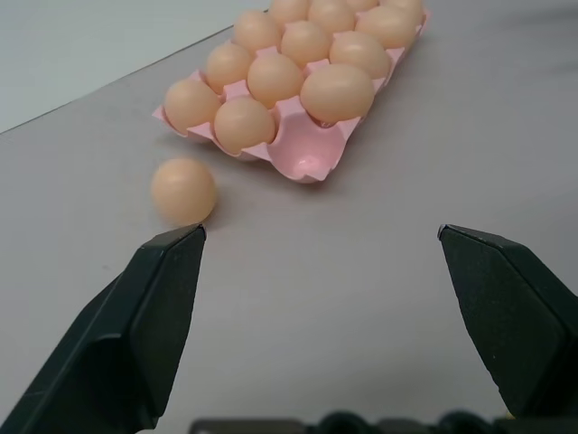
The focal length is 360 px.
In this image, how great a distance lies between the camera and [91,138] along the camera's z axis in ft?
0.915

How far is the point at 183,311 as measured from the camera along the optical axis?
0.268 ft

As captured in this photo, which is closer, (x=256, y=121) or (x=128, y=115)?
(x=256, y=121)

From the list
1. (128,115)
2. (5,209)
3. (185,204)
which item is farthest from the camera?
(128,115)

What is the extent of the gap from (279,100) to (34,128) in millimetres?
211

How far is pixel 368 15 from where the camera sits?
0.274 metres

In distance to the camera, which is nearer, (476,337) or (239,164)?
(476,337)

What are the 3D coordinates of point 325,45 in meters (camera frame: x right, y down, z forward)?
(0.027, -0.128, 0.263)

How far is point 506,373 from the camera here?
2.84 inches

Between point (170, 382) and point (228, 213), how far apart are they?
0.518 feet

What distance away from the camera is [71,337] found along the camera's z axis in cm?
5.9

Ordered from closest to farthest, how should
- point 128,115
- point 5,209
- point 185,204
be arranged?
point 185,204 → point 5,209 → point 128,115

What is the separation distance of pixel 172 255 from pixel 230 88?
0.200 metres

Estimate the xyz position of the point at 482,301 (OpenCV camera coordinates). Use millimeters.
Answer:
(45, 19, 82)

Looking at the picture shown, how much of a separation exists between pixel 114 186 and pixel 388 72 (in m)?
0.214

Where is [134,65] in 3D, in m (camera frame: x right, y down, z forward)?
(-0.149, -0.147, 0.338)

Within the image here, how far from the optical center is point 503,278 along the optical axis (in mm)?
74

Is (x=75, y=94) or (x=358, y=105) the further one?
(x=75, y=94)

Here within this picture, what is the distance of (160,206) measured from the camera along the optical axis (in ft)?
0.670

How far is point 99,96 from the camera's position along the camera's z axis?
0.313 metres

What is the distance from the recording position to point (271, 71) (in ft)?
0.788

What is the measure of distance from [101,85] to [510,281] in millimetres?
357
